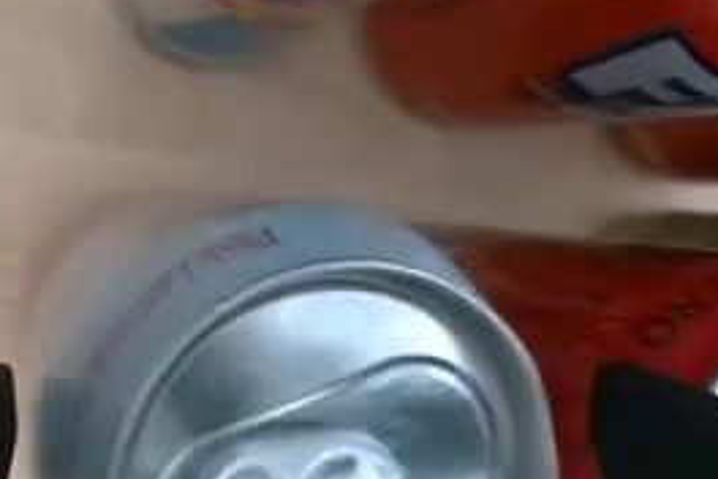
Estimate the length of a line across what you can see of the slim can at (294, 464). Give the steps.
Real size ≈ 6.3 cm
Endpoints: (39, 464), (553, 464)
Size in the image = 553 - 39 = 514 px
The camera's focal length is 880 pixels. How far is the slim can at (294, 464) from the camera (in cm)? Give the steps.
Depth = focal length * real size / size in the image = 880 * 6.3 / 514 = 10.8 cm
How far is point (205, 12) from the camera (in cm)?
16.5
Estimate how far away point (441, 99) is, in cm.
20.9
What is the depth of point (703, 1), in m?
0.125
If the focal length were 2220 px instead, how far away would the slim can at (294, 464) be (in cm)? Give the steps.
Depth = focal length * real size / size in the image = 2220 * 6.3 / 514 = 27.2 cm
